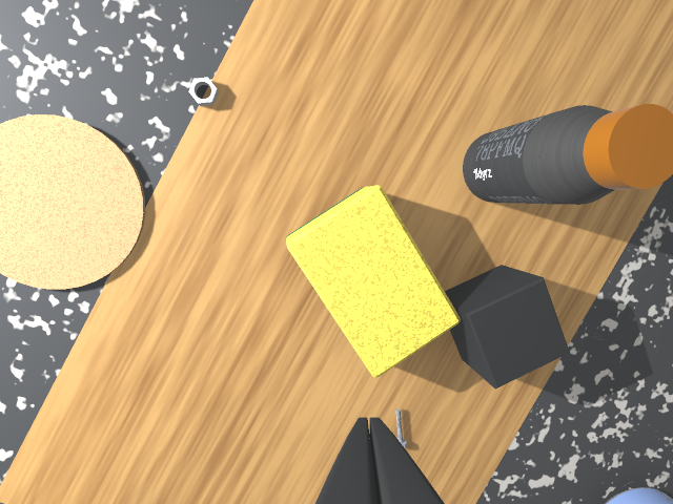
Operator: How far is the sponge at (372, 278) away from the block at (506, 324)? (in centimetres)
Robot: 7.5
Operator: At what distance from the camera does the bottle at (572, 155) appear? (in centimetres)
Robot: 17.3
Operator: Can you tell how far the bolt at (400, 428) is from the camera? (in centimetres)
Robot: 27.2
Operator: What distance is there between the coaster at (64, 203) and pixel (211, 313)? (in centimetres)
Robot: 9.7
